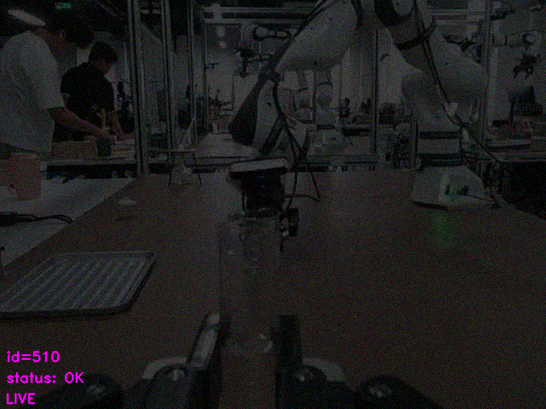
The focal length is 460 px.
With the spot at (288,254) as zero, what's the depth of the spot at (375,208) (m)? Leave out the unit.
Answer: 0.361
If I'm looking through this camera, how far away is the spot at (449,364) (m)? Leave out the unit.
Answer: 0.500
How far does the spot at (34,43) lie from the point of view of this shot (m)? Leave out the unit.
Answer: 2.327
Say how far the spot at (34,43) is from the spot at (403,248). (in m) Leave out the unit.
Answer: 2.266
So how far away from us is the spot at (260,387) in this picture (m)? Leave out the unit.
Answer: 0.149
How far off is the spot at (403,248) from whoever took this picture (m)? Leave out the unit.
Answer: 0.900
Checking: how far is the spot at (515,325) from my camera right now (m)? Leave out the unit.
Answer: 0.580
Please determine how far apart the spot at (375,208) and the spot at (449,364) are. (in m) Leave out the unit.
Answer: 0.761
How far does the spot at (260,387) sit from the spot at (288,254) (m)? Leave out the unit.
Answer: 0.730
